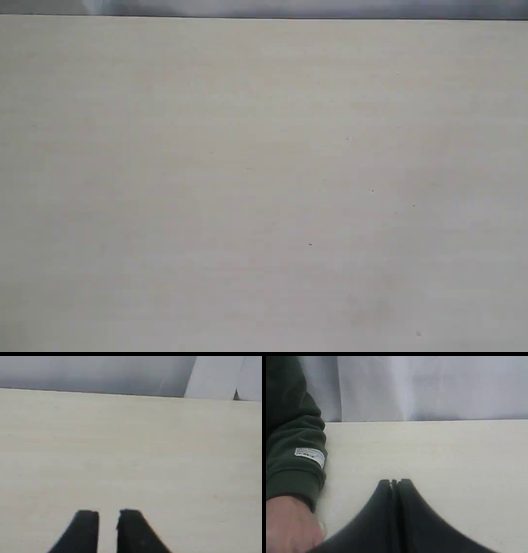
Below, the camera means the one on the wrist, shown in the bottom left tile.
(1) Work out how far the spot at pixel (57, 512) is from the camera's viewpoint. (in inches) Use a full sentence.
Solution: Along the camera's viewing axis, the spot at pixel (57, 512) is 15.8 inches out.
(2) Is the spot at pixel (215, 501) in excess of 35 inches from the lens? Reply YES or NO.
Solution: NO
(3) Can you see whether the spot at pixel (137, 379) or the spot at pixel (181, 507) is farther from the camera? Use a full sentence.
Solution: Ranking the spot at pixel (137, 379) and the spot at pixel (181, 507) by depth, the farther comes out as the spot at pixel (137, 379).
(4) The spot at pixel (232, 408) is how far from the camera, in inches? Use a full sentence.
Solution: The spot at pixel (232, 408) has a depth from the camera of 28.6 inches.
